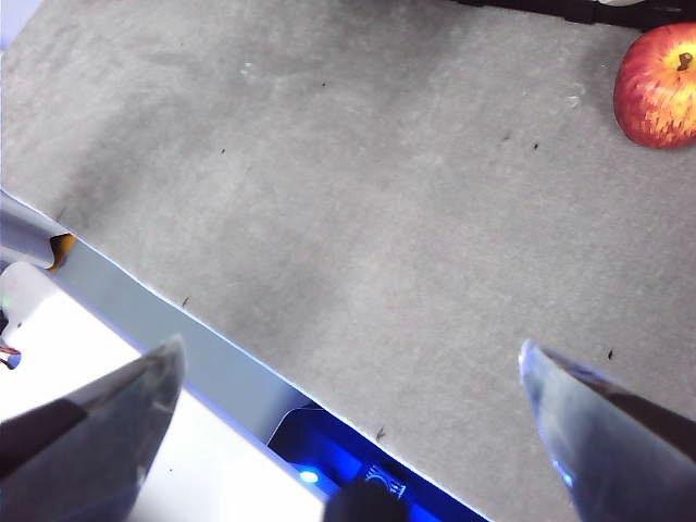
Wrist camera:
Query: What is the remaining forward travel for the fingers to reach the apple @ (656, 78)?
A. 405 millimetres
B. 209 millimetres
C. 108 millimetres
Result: B
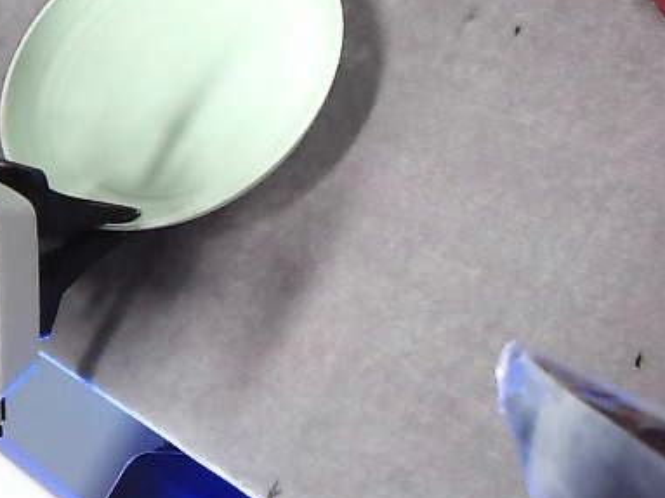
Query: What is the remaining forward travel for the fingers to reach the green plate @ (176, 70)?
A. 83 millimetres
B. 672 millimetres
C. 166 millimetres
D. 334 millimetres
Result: D
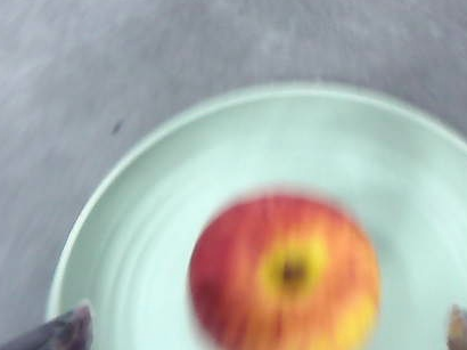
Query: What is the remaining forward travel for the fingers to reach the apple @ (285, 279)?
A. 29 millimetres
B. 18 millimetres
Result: A
